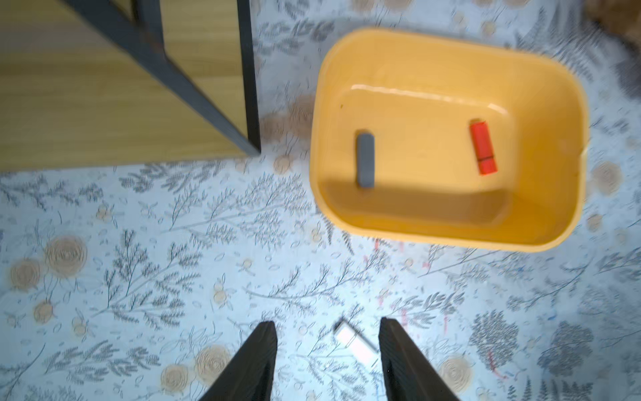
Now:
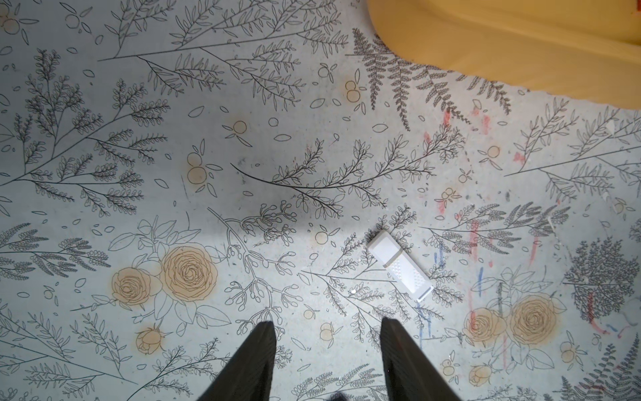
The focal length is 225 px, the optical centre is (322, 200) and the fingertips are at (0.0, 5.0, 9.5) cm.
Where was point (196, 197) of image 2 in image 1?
[219, 311]
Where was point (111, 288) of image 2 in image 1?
[160, 381]
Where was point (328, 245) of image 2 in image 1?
[308, 335]
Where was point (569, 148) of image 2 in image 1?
[456, 255]
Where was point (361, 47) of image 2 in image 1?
[319, 208]
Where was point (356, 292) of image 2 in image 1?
[329, 366]
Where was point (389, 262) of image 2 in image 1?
[349, 342]
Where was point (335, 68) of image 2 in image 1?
[305, 223]
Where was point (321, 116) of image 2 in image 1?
[298, 251]
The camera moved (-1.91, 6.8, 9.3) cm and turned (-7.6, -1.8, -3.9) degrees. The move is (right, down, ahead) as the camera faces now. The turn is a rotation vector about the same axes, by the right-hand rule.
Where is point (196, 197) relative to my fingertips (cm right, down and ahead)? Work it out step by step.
In image 1: (219, 311)
Lens distortion: small, but non-square pixels can throw off triangulation
Depth by eye ≈ 14.9 cm
Right of the camera = (x − centre x) × depth / focal length = (196 − 322) × 14.9 / 225 = -8.3 cm
Down from the camera = (y − centre y) × depth / focal length = (197 − 200) × 14.9 / 225 = -0.2 cm
From the fingertips = (right, down, depth) − fingertips = (-8.3, -0.2, 14.9) − (0.0, 5.0, 9.5) = (-8.3, -5.2, 5.4) cm
Between the fingers? no
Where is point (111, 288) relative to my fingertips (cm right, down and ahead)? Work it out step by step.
In image 1: (160, 381)
Lens distortion: small
Corrected for the turn = (160, 381) rotated by (7.6, 1.8, 3.9) degrees = (174, 324)
Disparity in x = 174 − 111 = 63 px
Pixels from centre = 174 − 322 = -148 px
Depth = (focal length × move right − pixels from centre × move ahead) / disparity = (225 × (-1.91) − (-148) × 9.3) / 63 = (-429.75 − (-1376.4)) / 63 = 946.65 / 63 = 15.0 cm
Right of the camera ≈ -14.1 cm
Down from the camera ≈ 5.5 cm
From the fingertips = (right, down, depth) − fingertips = (-14.1, 5.5, 15.0) − (0.0, 5.0, 9.5) = (-14.1, 0.5, 5.5) cm
Between the fingers? no
